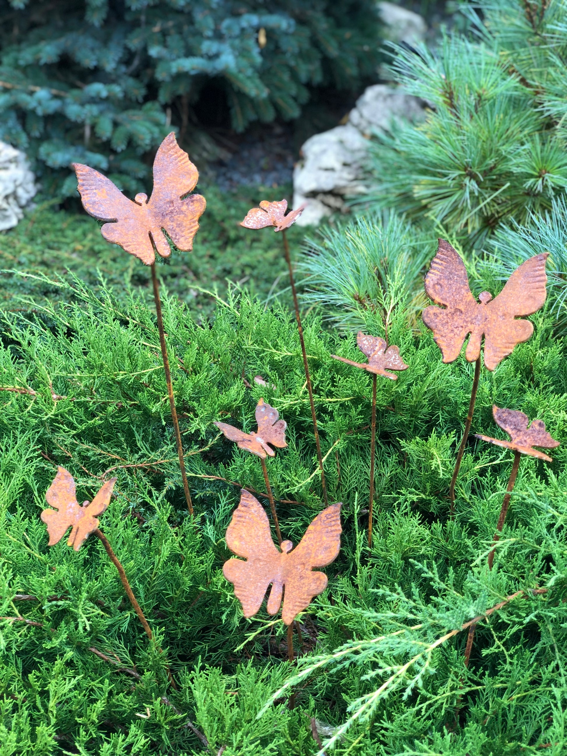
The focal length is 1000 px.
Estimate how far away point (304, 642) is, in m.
1.168
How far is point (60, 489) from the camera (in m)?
0.985
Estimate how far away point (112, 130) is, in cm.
209.8
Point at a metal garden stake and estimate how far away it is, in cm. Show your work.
Position in the image: (148, 232)
Edge pixels: (160, 144), (190, 513)
Apparent span = √((190 - 160)² + (513 - 144)²) = 370 px
Actual span ≈ 37.2 cm
Depth = focal length · actual span / apparent span = 1000 · 37.2 / 370 = 100.5 cm
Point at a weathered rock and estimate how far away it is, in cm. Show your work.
Position in the image: (346, 153)
Edge pixels: (296, 221), (398, 90)
Apparent span = √((398 - 296)² + (221 - 90)²) = 166 px
Actual span ≈ 38.3 cm
Depth = focal length · actual span / apparent span = 1000 · 38.3 / 166 = 230.7 cm
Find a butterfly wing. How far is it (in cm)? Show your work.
Position in the image: (252, 550)
Edge pixels: (246, 491), (252, 615)
Apparent span = √((252 - 246)² + (615 - 491)²) = 124 px
Actual span ≈ 12.3 cm
Depth = focal length · actual span / apparent span = 1000 · 12.3 / 124 = 99.2 cm
